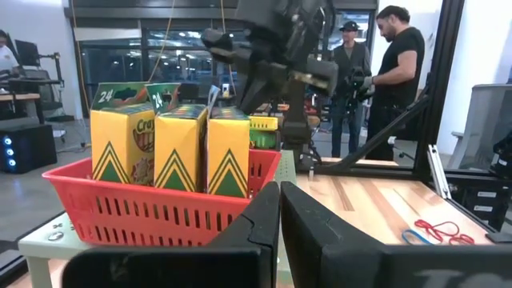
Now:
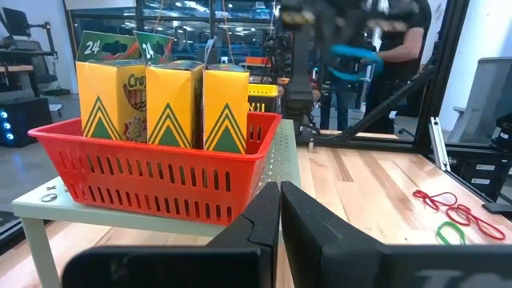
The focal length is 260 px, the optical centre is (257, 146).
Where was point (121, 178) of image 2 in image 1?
[127, 218]
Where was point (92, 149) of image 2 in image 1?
[101, 191]
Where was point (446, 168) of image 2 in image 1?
[447, 196]
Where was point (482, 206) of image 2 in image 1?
[485, 235]
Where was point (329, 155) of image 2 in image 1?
[329, 183]
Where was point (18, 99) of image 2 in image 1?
[23, 126]
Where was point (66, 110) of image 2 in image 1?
[69, 136]
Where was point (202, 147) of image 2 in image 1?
[205, 189]
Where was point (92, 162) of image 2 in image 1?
[100, 203]
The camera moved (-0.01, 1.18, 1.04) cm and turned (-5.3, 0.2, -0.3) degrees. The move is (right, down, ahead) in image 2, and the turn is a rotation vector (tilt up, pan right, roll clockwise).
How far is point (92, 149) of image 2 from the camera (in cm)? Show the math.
Same point in image 1: (101, 191)
Lens distortion: small
Without the rotation = (101, 191) rotated by (5.3, -0.2, 0.3) degrees = (101, 166)
Parallax in y = 166 − 149 = 17 px
Pixels from centre = 166 − 146 = 20 px
Depth = (focal length × move down − pixels from centre × move ahead) / parallax = (260 × 1.18 − 20 × 1.04) / 17 = (306.8 − 20.8) / 17 = 286 / 17 = 16.8 cm
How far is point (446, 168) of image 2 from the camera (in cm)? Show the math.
Same point in image 1: (447, 196)
Lens distortion: small
Without the rotation = (447, 196) rotated by (5.3, -0.2, 0.3) degrees = (443, 172)
Parallax in y = 172 − 168 = 4 px, too small to triangulate
Estimated depth ≈ 63.9 cm
